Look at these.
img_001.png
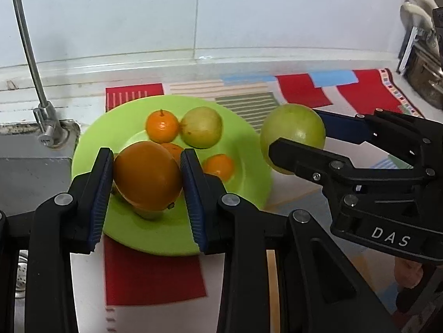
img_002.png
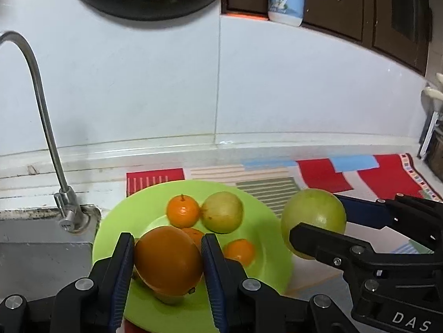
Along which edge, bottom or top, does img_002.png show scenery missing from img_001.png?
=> top
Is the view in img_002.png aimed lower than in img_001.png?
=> no
